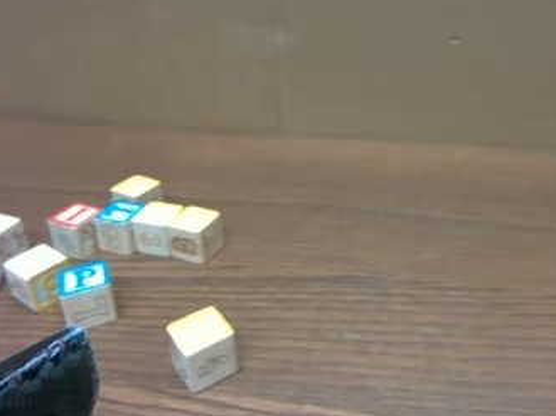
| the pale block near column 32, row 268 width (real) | 0.04 meters. |
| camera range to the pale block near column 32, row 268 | 0.37 meters. |
